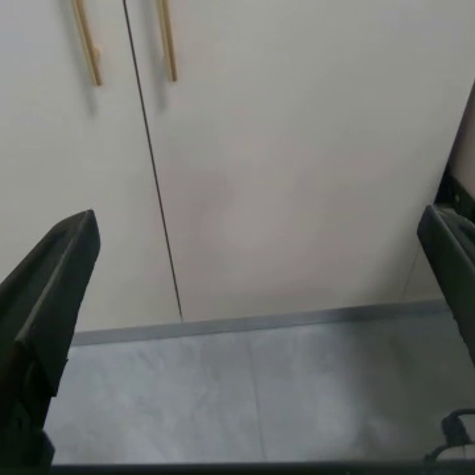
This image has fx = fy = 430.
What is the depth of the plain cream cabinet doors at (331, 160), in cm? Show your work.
Real size ≈ 39.0 cm
Endpoints: (156, 160), (445, 160)
Apparent size = 445 − 156 = 289 px
Distance from the camera = focal length × real size ÷ apparent size = 430 × 39.0 ÷ 289 = 58.0 cm
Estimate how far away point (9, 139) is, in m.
0.504
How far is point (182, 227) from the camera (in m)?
0.621
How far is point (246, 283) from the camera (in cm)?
71.4
